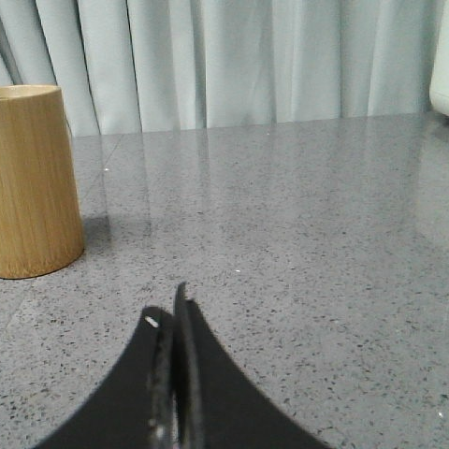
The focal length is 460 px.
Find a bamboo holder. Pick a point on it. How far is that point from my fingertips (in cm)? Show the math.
Where the fingertips would meet: pixel (174, 339), depth: about 11.7 cm
Bamboo holder: pixel (8, 133), depth: about 30.3 cm
Forward = object depth - fingertip depth = 30.3 - 11.7 = 18.6 cm
Right of the fingertips: about -10.4 cm
Down from the fingertips: about -8.4 cm
Distance = sqrt(forward^2 + right^2 + down^2) = sqrt(18.6^2 + (-10.4)^2 + (-8.4)^2) = 22.9 cm
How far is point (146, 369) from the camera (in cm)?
8.3
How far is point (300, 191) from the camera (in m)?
0.462
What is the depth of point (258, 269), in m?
0.328
